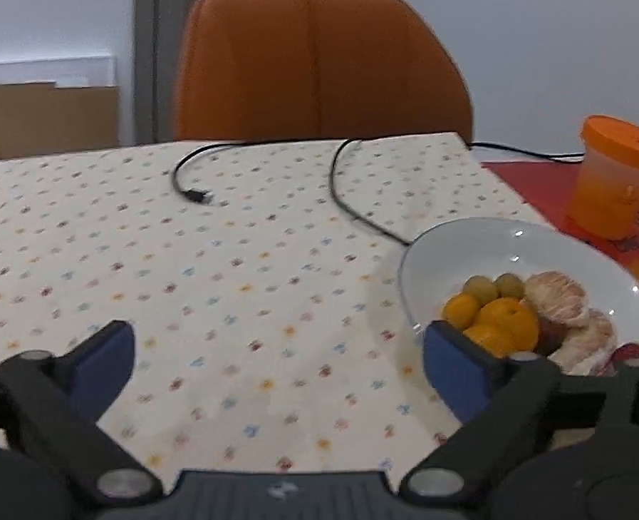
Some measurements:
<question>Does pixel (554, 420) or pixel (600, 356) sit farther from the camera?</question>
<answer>Comparing how far pixel (554, 420) and pixel (600, 356) are from the camera, the farther is pixel (600, 356).</answer>
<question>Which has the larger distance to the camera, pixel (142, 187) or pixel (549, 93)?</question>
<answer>For pixel (142, 187) versus pixel (549, 93), the deeper object is pixel (549, 93).</answer>
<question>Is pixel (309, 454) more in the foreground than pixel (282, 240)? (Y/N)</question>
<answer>Y</answer>
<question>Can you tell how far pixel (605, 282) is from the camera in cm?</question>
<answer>Measured from the camera, pixel (605, 282) is 36.9 cm away.</answer>
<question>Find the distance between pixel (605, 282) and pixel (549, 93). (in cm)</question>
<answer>Between pixel (605, 282) and pixel (549, 93), the distance is 87.4 cm.</answer>
